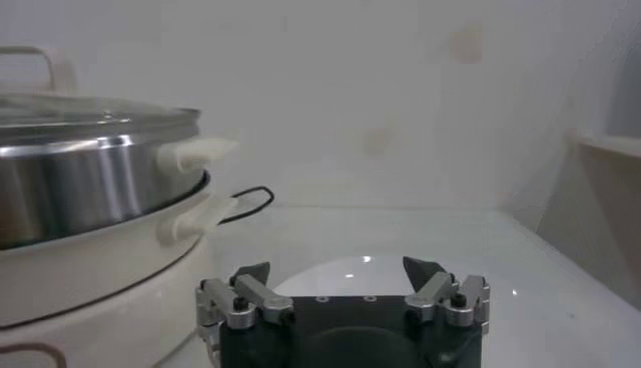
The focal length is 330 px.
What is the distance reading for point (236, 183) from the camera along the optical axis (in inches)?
27.30

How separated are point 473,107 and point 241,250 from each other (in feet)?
1.629

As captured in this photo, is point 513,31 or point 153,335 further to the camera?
point 513,31

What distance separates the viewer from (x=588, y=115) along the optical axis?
62.4 centimetres

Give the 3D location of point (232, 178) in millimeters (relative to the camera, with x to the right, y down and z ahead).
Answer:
(-189, -24, 691)

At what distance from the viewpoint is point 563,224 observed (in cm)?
69.3

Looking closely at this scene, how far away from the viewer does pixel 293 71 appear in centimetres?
62.0

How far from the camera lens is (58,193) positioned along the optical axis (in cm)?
21.3

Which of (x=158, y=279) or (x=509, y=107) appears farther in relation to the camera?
(x=509, y=107)

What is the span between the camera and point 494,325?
0.350 metres

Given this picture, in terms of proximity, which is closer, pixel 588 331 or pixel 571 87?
pixel 588 331

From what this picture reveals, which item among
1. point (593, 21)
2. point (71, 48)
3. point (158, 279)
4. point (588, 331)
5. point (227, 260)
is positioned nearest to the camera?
point (158, 279)

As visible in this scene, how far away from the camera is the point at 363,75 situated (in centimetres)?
61.6

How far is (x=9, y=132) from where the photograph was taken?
0.635ft

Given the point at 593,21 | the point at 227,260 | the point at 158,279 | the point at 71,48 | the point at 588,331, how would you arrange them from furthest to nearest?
the point at 71,48
the point at 593,21
the point at 227,260
the point at 588,331
the point at 158,279

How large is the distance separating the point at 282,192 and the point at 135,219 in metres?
0.448

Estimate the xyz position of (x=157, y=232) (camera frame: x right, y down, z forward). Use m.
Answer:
(-0.137, 0.035, 0.272)

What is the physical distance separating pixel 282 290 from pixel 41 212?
0.234m

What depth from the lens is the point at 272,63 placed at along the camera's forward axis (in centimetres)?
61.8

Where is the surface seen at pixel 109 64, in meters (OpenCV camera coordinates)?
(-0.418, -0.245, 0.639)

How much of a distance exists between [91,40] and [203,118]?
0.254 m

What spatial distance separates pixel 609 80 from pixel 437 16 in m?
0.344

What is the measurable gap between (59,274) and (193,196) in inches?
4.57
